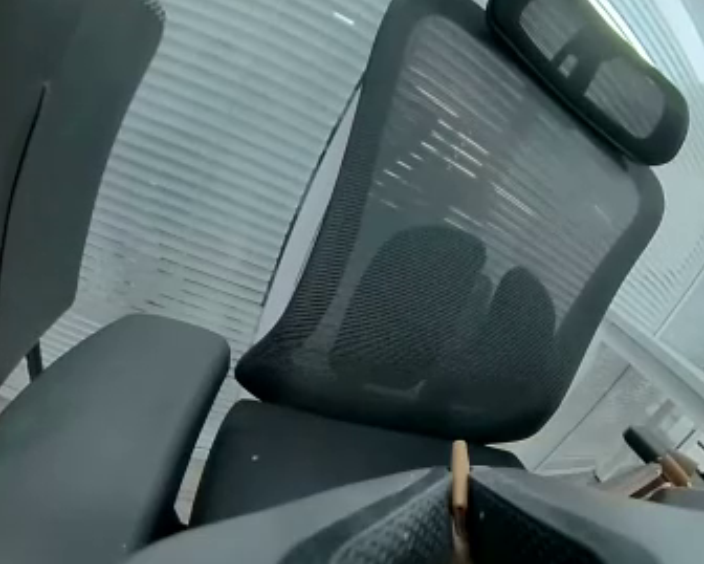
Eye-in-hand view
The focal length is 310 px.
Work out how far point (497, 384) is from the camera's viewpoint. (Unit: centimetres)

40.7 cm

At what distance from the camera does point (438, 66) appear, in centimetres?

32.9 cm

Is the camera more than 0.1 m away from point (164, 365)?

yes

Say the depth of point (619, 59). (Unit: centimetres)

31.6 cm

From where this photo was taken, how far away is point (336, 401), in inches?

15.8 in

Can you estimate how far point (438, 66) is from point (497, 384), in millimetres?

431 mm

